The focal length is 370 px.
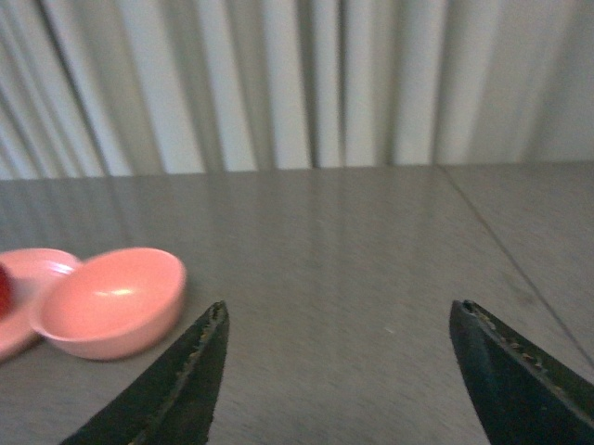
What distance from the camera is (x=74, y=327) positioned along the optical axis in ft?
1.222

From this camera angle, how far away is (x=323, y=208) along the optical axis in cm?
61.4

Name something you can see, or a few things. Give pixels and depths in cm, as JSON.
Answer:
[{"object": "plate", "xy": [36, 264], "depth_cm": 48.6}]

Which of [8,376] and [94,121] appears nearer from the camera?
[8,376]

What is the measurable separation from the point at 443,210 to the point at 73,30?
2.226 feet

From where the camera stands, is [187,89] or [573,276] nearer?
[573,276]

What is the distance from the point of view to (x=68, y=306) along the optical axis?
0.383 meters

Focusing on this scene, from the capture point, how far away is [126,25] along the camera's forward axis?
2.020 feet

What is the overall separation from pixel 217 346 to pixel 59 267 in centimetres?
48.5

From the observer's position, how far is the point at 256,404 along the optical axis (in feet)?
1.029

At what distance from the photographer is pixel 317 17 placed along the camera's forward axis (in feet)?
1.960

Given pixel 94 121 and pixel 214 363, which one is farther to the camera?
pixel 94 121

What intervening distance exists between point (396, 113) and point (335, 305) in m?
0.448

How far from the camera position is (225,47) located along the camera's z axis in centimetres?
62.6

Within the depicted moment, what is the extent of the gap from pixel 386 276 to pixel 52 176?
735 millimetres

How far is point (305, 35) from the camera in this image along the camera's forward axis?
0.628 meters

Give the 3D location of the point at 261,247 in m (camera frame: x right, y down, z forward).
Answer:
(-0.051, 0.030, 0.524)

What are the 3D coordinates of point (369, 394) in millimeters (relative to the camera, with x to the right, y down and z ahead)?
(62, 144, 316)
